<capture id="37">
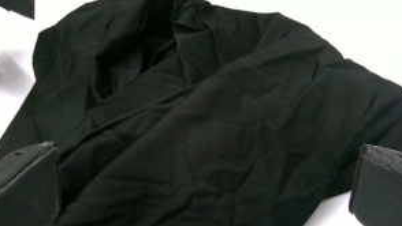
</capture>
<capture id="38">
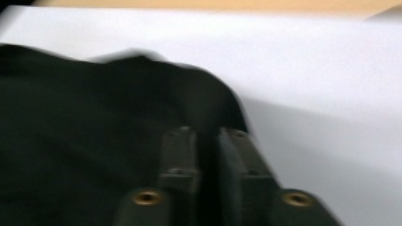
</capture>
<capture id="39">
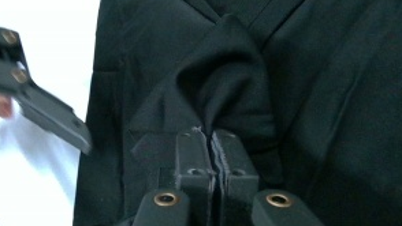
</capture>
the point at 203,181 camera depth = 7.8 centimetres
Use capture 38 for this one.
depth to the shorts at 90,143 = 21.5 centimetres
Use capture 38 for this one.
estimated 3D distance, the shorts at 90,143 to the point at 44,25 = 30.2 centimetres
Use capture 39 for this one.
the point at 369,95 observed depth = 11.8 centimetres
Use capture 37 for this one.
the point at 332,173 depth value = 16.1 centimetres
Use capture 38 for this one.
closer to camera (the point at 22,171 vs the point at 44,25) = the point at 22,171
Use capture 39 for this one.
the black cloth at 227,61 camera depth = 13.5 centimetres
